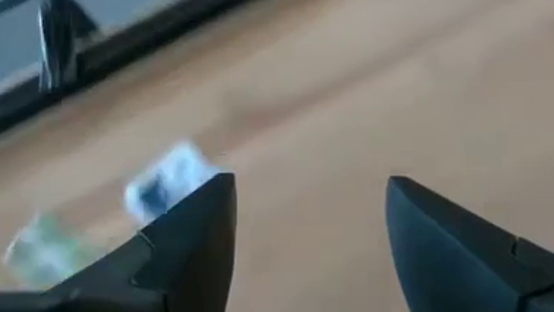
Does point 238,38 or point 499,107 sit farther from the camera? Point 238,38
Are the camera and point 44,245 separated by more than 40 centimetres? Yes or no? No
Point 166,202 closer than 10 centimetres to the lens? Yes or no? No
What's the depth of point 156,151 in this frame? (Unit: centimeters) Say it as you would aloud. Thirty centimetres
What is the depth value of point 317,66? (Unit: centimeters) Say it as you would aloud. Twenty-nine centimetres
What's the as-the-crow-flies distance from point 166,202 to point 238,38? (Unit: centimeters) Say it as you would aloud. Twelve centimetres
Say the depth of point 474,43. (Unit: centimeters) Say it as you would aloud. Twenty-eight centimetres
